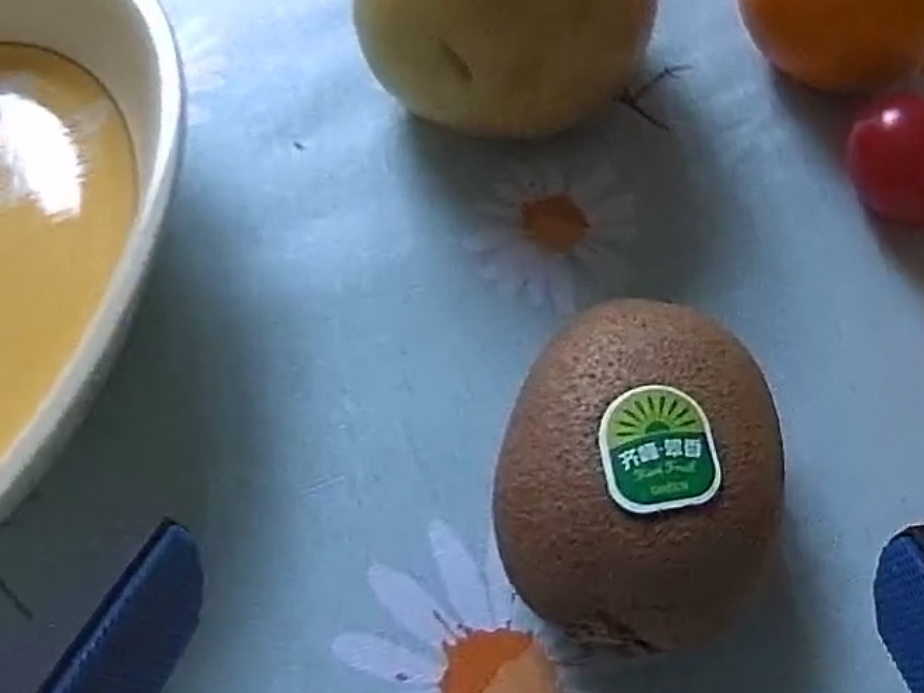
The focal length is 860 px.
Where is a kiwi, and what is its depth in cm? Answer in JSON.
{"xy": [637, 540], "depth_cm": 12.5}
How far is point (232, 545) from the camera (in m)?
0.155
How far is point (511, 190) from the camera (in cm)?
20.1
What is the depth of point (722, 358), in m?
0.144
